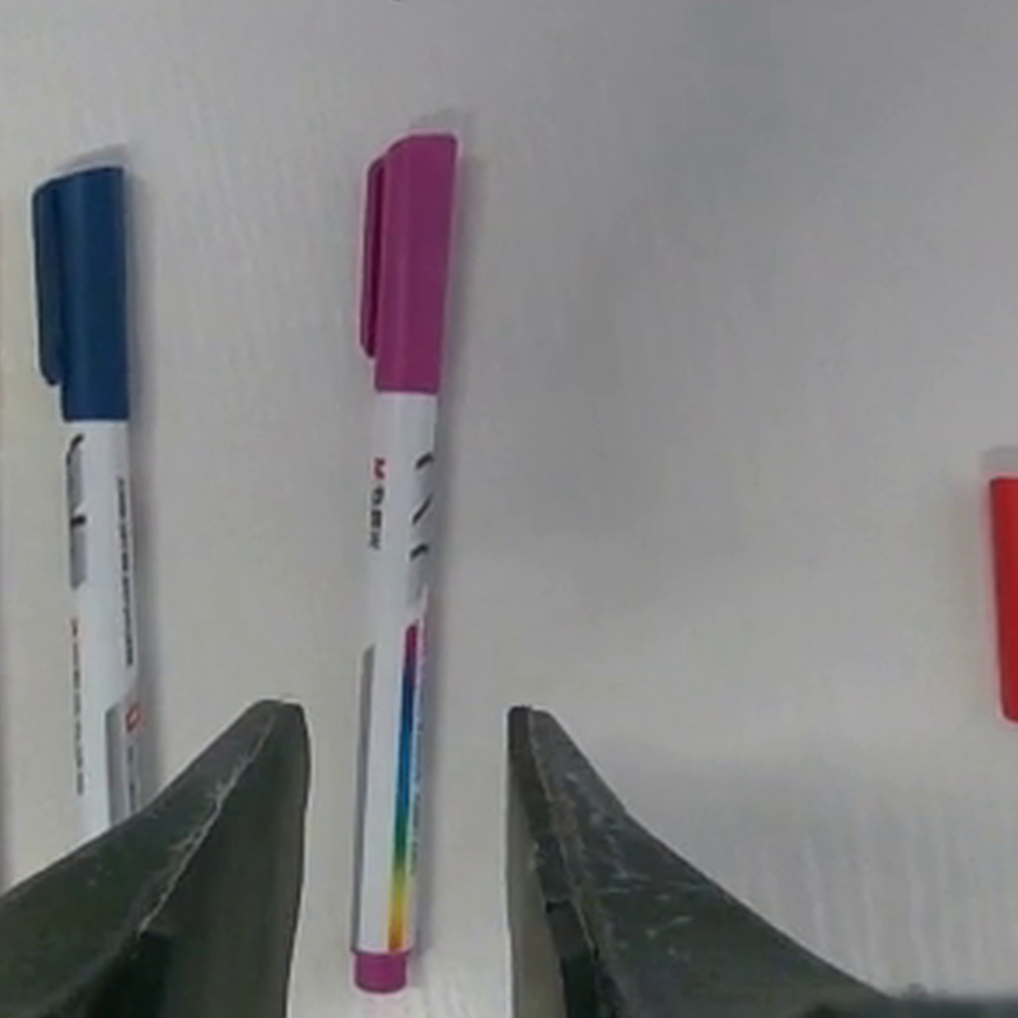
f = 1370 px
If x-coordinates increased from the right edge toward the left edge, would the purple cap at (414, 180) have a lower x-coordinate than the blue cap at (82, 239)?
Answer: Yes
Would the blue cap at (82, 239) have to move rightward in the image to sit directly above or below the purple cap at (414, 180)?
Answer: Yes
